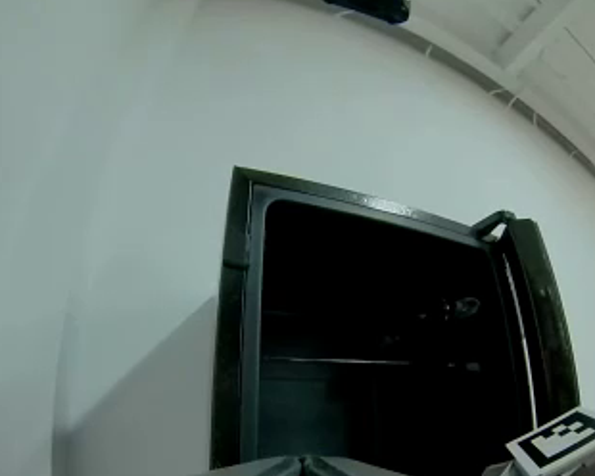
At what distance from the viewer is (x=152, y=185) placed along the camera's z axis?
27.75 inches

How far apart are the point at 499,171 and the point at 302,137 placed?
0.912 metres

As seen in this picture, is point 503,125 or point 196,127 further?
point 503,125

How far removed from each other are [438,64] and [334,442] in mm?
1827

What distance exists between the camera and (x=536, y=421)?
249mm

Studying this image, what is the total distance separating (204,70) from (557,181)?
183.7 cm

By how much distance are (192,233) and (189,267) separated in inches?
3.44

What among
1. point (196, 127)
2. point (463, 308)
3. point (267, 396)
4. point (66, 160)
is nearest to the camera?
point (463, 308)

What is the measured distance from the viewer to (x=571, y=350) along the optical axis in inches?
10.49

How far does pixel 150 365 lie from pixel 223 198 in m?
0.429

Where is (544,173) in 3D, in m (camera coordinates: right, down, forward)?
(1.325, -0.429, 1.349)

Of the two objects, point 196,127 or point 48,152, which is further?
point 196,127

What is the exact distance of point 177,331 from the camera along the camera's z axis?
1.850ft

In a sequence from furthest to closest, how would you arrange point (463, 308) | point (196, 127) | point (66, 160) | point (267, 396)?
point (196, 127)
point (66, 160)
point (267, 396)
point (463, 308)

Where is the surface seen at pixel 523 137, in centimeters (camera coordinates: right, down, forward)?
(124.8, -64.0, 143.6)

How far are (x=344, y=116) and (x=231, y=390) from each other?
0.994 m

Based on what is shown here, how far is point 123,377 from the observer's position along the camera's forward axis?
486 millimetres

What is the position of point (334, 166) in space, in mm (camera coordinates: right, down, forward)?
(110, -217, 887)

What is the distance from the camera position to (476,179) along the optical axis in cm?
108.2

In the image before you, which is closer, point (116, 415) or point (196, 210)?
point (116, 415)

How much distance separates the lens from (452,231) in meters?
0.375

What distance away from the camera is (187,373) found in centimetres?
52.3

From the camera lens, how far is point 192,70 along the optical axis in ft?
3.044
